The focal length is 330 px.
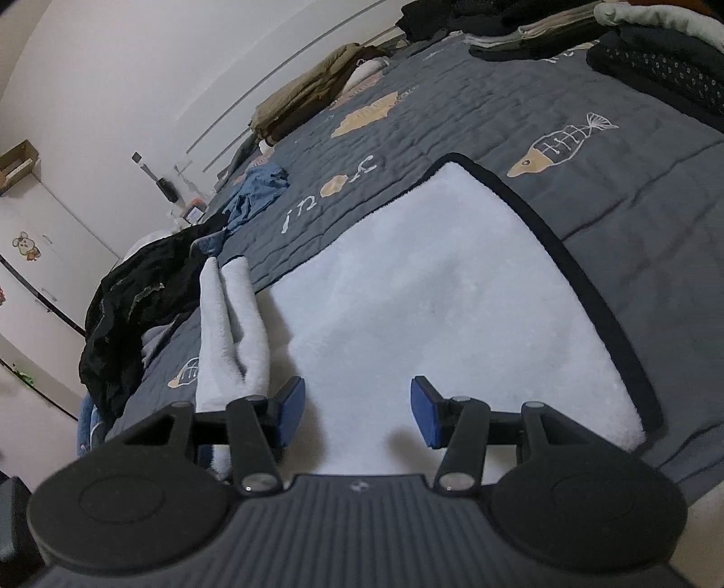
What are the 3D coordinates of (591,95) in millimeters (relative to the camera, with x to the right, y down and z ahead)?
(286, -256, 279)

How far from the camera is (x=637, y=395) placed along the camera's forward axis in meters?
0.11

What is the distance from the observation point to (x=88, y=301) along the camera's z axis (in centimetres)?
178.5

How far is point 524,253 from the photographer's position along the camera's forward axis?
0.20 m

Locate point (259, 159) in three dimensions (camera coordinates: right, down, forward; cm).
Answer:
(-44.2, -64.2, 136.3)

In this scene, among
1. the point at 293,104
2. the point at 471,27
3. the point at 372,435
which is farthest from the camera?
the point at 293,104

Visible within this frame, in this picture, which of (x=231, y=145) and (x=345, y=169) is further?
(x=231, y=145)

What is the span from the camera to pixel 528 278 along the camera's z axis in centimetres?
18.5

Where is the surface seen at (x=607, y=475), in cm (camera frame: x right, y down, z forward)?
(5.1, 3.5, 4.8)

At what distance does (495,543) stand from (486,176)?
0.27 metres

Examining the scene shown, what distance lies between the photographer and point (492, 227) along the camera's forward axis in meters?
0.23

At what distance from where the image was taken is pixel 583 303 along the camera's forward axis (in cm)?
15.0

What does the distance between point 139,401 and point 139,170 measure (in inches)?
75.45

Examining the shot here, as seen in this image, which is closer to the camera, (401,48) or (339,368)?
(339,368)

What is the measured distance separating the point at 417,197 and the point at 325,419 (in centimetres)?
21.5

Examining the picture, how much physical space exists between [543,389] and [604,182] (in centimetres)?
19.0

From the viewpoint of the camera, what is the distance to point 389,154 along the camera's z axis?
513 mm

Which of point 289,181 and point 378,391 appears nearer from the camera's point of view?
point 378,391

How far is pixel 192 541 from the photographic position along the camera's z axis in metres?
0.04

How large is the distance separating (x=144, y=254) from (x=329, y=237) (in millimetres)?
499

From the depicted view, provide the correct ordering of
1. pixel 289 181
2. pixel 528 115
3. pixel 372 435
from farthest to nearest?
pixel 289 181 > pixel 528 115 > pixel 372 435

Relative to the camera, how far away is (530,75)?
39.4 cm

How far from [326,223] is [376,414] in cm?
34.9
